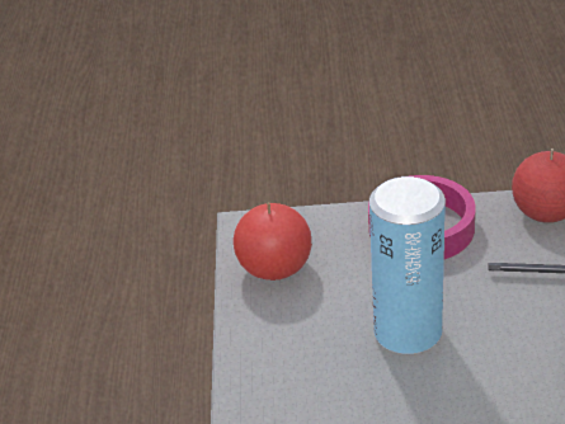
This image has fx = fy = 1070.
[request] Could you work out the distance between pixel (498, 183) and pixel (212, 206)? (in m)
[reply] 0.58 meters.
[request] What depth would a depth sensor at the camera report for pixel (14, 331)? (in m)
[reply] 1.92 meters.
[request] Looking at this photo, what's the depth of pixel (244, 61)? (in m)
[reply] 2.62 meters.
